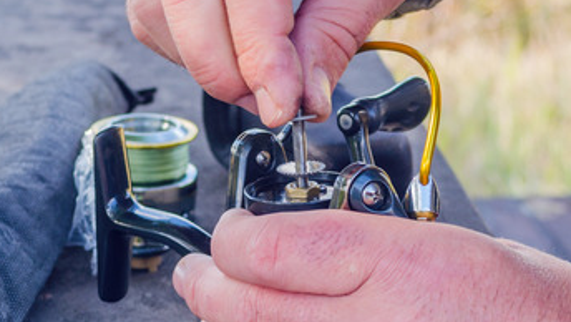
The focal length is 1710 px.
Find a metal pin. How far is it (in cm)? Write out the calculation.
Location: (299, 148)
Endpoints: (299, 110), (302, 186)
Apparent size = √((302 - 299)² + (186 - 110)²) = 76 px
True size ≈ 2.3 cm
Distance = focal length × true size / apparent size = 1710 × 2.3 / 76 = 51.7 cm
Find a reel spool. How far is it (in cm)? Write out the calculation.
Location: (156, 171)
Endpoints: (151, 113), (160, 264)
Apparent size = √((160 - 151)² + (264 - 113)²) = 151 px
True size ≈ 5.5 cm
Distance = focal length × true size / apparent size = 1710 × 5.5 / 151 = 62.3 cm
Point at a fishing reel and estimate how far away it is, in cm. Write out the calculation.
Location: (273, 175)
Endpoints: (97, 228), (439, 125)
Apparent size = √((439 - 97)² + (228 - 125)²) = 357 px
True size ≈ 10.6 cm
Distance = focal length × true size / apparent size = 1710 × 10.6 / 357 = 50.8 cm
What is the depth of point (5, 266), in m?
0.583
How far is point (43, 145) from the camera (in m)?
0.652
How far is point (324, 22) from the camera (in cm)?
51.7
